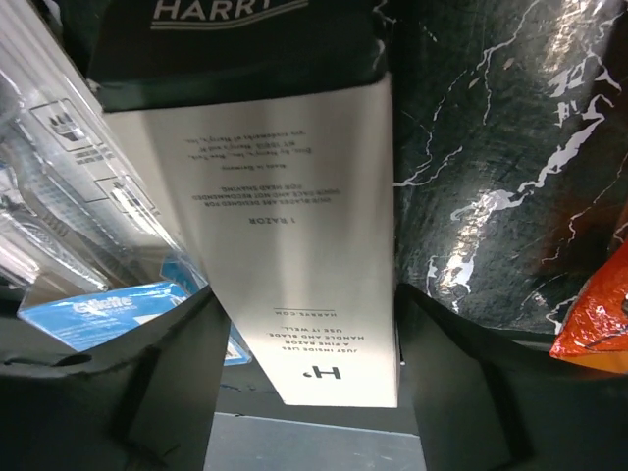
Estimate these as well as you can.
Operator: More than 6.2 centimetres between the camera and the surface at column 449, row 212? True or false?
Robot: True.
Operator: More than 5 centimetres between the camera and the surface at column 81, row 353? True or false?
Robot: True.
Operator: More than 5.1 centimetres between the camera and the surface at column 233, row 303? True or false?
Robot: True.
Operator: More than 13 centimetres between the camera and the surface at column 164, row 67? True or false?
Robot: False.
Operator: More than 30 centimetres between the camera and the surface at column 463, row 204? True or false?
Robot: False.
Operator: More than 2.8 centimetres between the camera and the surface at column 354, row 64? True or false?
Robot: True.
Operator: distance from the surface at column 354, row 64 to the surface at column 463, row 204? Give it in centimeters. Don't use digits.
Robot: Eight centimetres.
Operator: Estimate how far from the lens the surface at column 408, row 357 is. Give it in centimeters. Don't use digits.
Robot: Thirteen centimetres.
